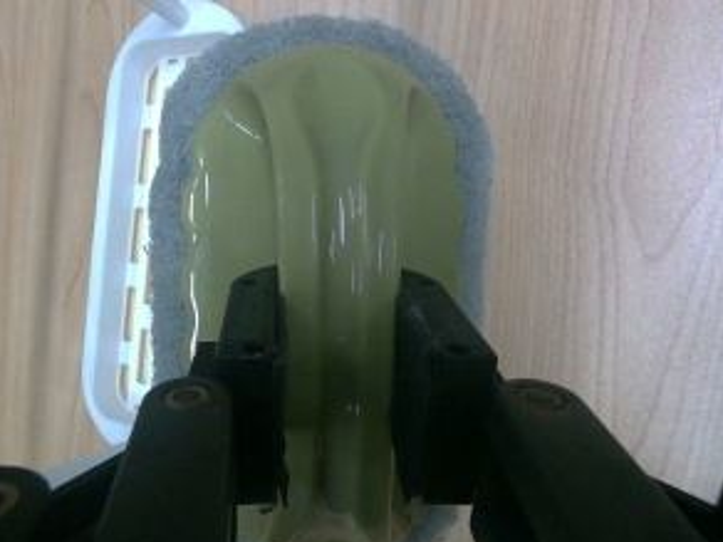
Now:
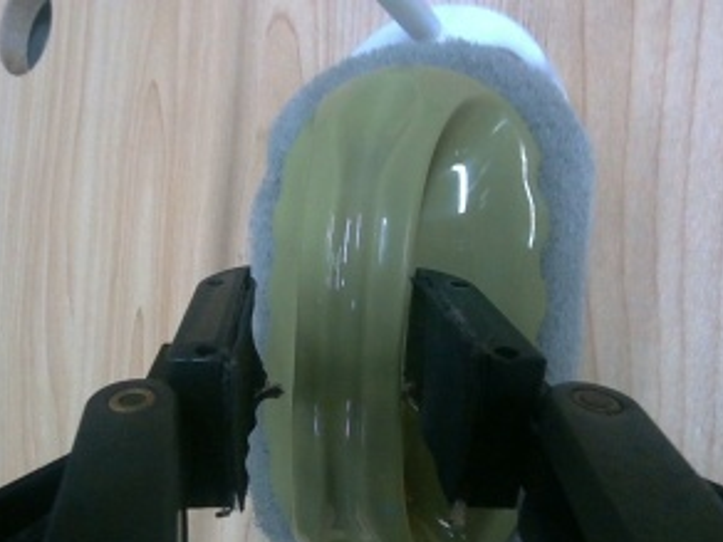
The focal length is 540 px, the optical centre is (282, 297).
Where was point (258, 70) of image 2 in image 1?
[81, 41]
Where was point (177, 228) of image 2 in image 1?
[16, 173]
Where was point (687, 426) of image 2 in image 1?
hidden
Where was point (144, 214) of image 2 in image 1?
out of view
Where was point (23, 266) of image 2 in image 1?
out of view
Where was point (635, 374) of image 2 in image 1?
hidden
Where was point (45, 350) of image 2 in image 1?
out of view
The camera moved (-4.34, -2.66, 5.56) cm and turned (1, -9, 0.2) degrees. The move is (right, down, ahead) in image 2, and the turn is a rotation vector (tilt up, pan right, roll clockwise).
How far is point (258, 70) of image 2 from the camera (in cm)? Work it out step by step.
Same point in image 1: (81, 41)
Lens distortion: small
With the camera's turn undone = (81, 41) rotated by (-1, 9, -0.2) degrees = (173, 64)
Parallax in x = 173 - 258 = -85 px
Pixels from centre = 173 - 282 = -109 px
Depth = (focal length · move right - pixels from centre · move ahead) / parallax = (540 · (-4.34) - (-109) · 5.56) / (-85) = (-2343.6 - (-606.04)) / (-85) = -1737.56 / (-85) = 20.4 cm
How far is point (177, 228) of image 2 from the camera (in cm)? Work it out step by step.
Same point in image 1: (16, 173)
Lens distortion: small
With the camera's turn undone = (16, 173) rotated by (-1, 9, -0.2) degrees = (115, 191)
Parallax in x = 115 - 177 = -62 px
Pixels from centre = 115 - 282 = -167 px
Depth = (focal length · move right - pixels from centre · move ahead) / parallax = (540 · (-4.34) - (-167) · 5.56) / (-62) = (-2343.6 - (-928.52)) / (-62) = -1415.08 / (-62) = 22.8 cm
